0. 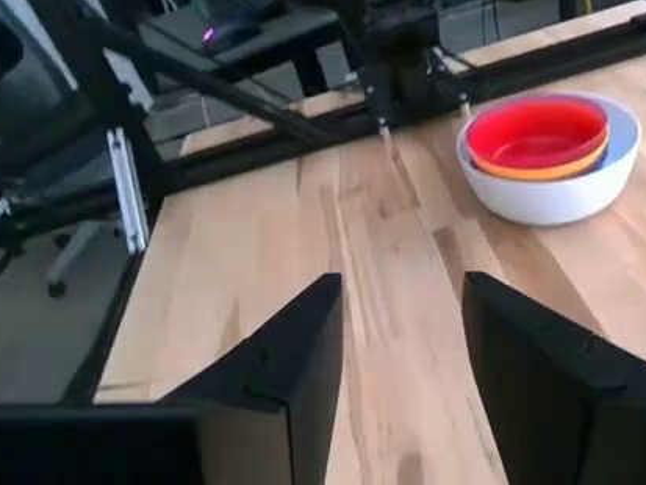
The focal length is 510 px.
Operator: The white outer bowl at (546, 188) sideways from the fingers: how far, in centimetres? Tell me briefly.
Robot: For the white outer bowl at (546, 188): 13.7 cm right.
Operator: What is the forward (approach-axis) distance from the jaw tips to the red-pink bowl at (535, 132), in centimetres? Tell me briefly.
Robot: Approximately 39.4 cm.
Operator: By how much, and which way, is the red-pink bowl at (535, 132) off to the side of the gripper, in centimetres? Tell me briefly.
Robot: Probably 15.7 cm right.
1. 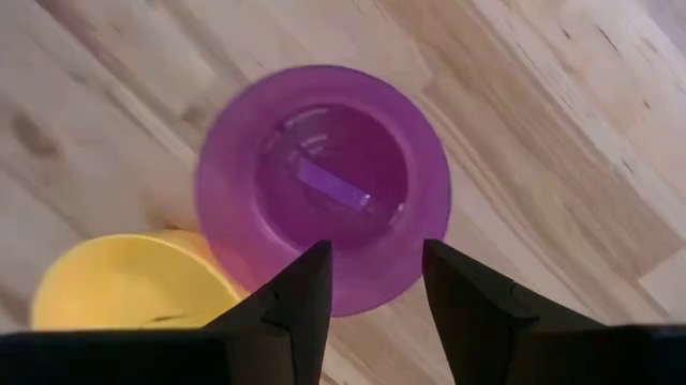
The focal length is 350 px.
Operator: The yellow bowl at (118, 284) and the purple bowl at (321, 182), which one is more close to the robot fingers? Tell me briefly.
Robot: The purple bowl.
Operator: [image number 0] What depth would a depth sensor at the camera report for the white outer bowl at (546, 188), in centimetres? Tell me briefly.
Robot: Approximately 41.0 cm.
